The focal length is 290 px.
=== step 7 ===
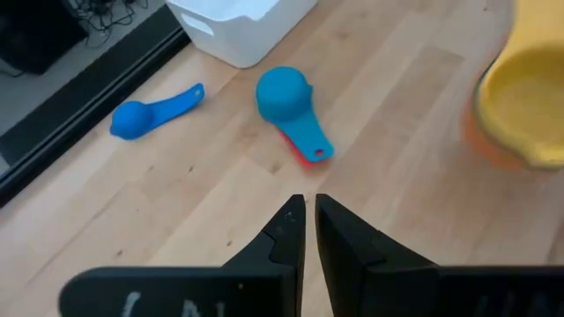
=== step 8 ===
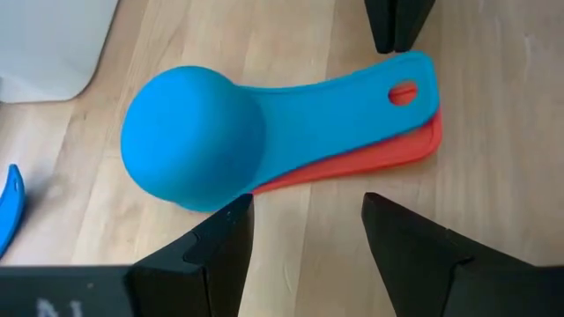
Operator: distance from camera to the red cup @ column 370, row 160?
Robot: The depth is 115 millimetres.
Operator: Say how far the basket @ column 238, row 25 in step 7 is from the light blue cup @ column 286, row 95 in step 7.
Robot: It's about 104 millimetres.
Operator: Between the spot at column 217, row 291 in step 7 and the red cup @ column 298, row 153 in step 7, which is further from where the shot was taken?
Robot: The red cup @ column 298, row 153 in step 7, by depth.
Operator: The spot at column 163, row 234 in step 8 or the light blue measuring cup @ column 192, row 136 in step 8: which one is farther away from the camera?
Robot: That's the spot at column 163, row 234 in step 8.
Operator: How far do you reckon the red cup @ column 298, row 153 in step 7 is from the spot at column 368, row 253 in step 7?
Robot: About 242 millimetres apart.
